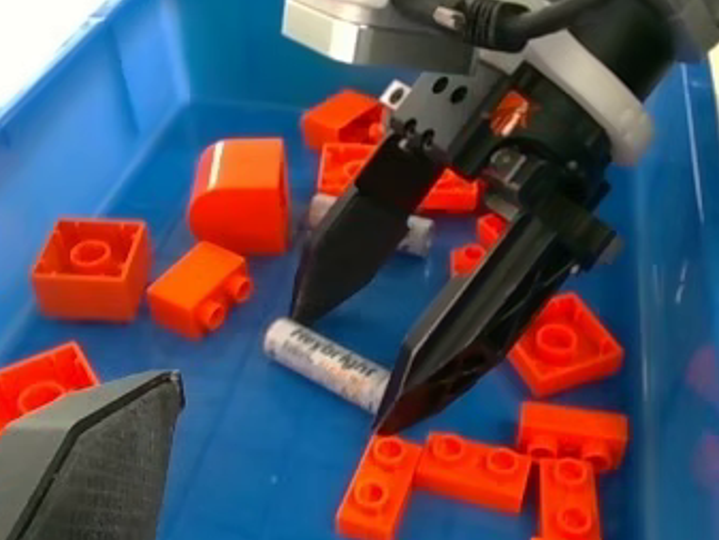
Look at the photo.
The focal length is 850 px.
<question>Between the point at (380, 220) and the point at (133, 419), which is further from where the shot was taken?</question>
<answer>The point at (380, 220)</answer>
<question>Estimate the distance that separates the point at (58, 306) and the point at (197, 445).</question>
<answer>Roughly 7.0 cm</answer>
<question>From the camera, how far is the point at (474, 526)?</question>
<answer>Roughly 22.3 cm</answer>
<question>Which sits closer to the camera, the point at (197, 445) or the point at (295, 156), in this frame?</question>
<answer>The point at (197, 445)</answer>
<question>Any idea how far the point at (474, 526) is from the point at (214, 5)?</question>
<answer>Roughly 25.0 cm</answer>
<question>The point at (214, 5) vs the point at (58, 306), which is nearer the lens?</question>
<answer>The point at (58, 306)</answer>
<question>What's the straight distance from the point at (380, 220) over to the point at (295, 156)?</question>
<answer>Roughly 9.3 cm</answer>
